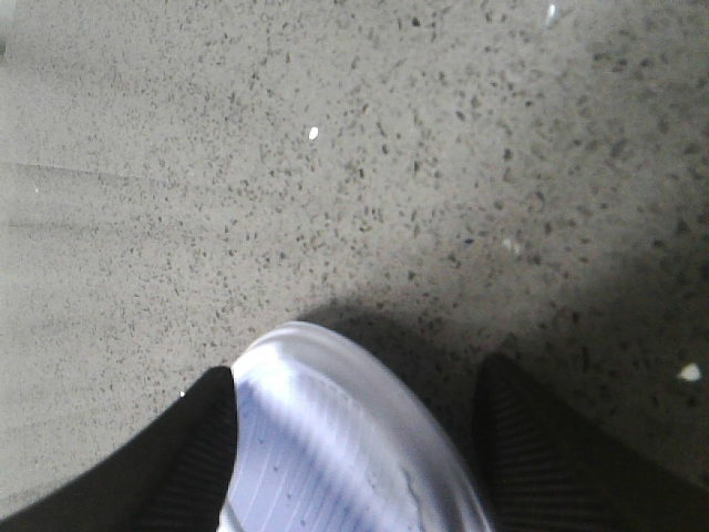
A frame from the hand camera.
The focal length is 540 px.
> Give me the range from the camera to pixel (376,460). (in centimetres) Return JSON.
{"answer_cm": 12.8}
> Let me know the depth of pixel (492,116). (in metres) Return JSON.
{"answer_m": 0.129}
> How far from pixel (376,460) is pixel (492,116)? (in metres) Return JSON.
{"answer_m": 0.085}
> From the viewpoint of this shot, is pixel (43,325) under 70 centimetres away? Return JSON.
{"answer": true}
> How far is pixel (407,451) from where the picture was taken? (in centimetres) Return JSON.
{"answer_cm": 12.1}
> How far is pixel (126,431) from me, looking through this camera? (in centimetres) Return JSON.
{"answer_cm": 26.7}
